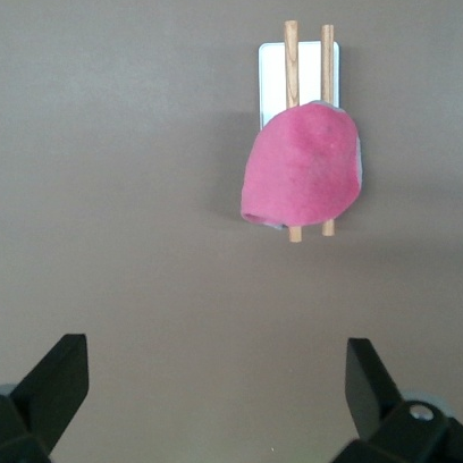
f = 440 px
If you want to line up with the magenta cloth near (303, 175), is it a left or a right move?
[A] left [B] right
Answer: B
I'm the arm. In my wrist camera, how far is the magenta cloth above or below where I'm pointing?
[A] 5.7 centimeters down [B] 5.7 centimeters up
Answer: B
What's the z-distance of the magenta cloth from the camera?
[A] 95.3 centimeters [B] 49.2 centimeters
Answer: B
